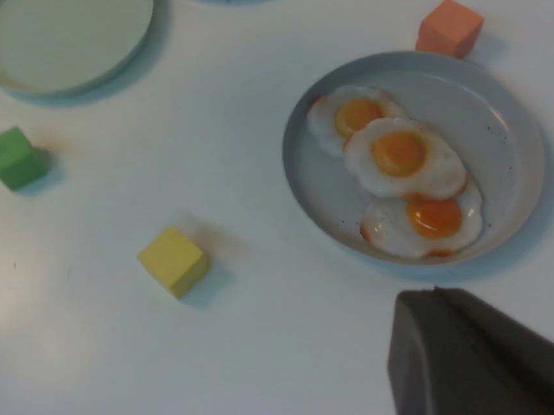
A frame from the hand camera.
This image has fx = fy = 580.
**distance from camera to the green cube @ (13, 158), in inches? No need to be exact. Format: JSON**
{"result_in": 19}

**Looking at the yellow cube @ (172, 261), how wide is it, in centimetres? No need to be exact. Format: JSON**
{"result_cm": 5}

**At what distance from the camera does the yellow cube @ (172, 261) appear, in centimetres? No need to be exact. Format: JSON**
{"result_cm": 41}

